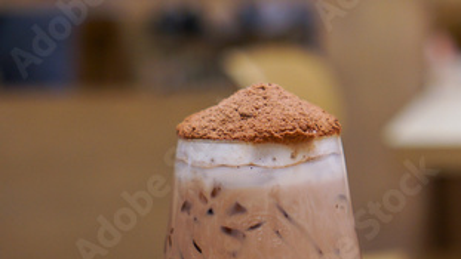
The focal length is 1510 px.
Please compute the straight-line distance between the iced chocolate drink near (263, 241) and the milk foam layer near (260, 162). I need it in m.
0.036 metres

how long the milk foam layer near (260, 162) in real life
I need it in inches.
3.0 inches

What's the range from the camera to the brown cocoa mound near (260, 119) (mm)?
688 millimetres

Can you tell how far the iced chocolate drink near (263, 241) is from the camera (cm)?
68.8 centimetres

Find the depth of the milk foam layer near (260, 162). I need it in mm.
687 millimetres

